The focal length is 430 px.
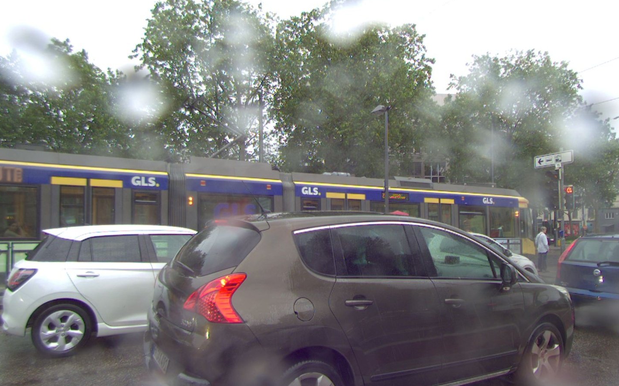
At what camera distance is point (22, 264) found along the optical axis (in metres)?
4.75

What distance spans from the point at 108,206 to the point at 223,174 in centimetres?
315

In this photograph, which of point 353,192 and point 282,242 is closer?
point 282,242

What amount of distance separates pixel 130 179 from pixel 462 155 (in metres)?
39.5

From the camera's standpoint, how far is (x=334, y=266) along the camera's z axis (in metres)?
2.90

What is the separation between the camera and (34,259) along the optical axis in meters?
4.83

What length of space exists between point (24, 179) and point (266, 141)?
1251 inches

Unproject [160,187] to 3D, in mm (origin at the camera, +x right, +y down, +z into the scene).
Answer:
(-3930, -139, 11315)

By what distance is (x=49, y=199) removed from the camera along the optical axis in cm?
997

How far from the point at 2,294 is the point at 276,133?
3637 centimetres

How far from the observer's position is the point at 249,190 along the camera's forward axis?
496 inches

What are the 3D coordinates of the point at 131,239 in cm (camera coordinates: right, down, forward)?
(-228, 57, 543)

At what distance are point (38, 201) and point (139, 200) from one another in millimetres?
2184

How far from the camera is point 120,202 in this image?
10730 mm

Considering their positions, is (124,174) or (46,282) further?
(124,174)

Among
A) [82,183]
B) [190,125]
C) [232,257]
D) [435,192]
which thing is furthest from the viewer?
[190,125]

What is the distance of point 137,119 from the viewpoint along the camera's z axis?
3702 centimetres

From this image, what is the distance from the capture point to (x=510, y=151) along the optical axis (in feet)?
154

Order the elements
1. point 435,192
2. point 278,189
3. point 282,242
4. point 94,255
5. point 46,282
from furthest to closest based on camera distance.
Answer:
point 435,192
point 278,189
point 94,255
point 46,282
point 282,242

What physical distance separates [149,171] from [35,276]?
6760 millimetres

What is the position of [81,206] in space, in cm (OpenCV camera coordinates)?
(-550, 33, 1027)

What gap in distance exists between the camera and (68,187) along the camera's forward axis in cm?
1019
